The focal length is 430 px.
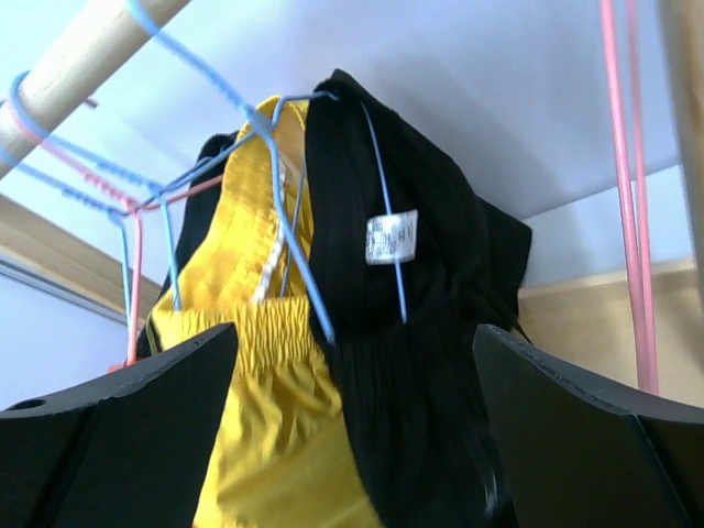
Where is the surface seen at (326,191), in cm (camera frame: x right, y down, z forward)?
(-1.9, -5.9, 32.0)

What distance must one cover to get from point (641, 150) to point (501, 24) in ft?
0.85

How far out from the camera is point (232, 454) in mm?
264

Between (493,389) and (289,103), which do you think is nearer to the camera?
(493,389)

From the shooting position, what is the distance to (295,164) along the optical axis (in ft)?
1.39

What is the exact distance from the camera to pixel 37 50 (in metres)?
0.48

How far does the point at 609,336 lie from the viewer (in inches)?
20.22

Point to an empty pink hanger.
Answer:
[618,165]

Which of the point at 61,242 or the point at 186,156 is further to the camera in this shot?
the point at 186,156

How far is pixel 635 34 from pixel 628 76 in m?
0.05

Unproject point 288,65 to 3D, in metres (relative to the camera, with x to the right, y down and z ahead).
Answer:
(-0.068, -0.223, 0.462)

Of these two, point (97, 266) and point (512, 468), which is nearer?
point (512, 468)

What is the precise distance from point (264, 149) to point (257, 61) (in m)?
0.14

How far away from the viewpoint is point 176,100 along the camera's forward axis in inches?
20.59

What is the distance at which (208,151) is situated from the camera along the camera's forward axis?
42.6 cm

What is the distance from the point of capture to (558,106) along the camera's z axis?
0.50 meters

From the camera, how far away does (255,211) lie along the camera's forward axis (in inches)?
14.44

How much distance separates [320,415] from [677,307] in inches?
17.02

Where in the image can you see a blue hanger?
(204, 68)
